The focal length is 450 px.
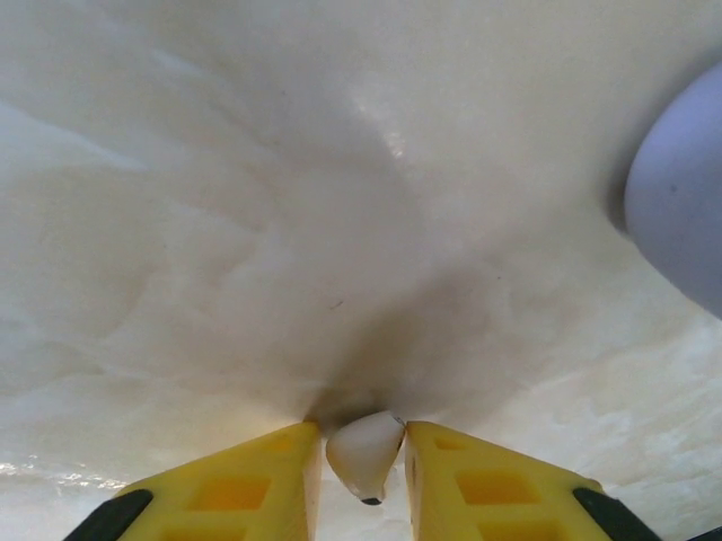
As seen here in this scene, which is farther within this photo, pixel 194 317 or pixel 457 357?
pixel 457 357

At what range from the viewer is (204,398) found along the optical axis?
7.6cm

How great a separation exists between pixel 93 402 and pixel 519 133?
77 millimetres

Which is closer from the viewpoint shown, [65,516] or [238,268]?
[238,268]

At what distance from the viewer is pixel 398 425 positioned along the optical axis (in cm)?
8.7

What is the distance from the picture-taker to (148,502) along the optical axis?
0.061 meters

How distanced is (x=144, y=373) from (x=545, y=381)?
8.5 centimetres

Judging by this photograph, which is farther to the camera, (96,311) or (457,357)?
(457,357)

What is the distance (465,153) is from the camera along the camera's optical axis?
0.060 m

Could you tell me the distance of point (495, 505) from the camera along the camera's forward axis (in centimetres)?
6.0

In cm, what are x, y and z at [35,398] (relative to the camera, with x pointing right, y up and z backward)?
(-4.9, -1.9, -6.7)

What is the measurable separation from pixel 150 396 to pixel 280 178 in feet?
0.144

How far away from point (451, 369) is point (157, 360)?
55mm

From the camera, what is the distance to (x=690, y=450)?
0.162 m

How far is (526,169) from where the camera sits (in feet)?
0.212

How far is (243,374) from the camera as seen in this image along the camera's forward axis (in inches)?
2.97

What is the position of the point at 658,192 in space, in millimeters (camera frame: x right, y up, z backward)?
(42, 12, -63)

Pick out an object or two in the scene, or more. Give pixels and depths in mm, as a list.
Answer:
- tiny whitish earbud [362, 453]: 83 mm
- bench [225, 224]: 57 mm
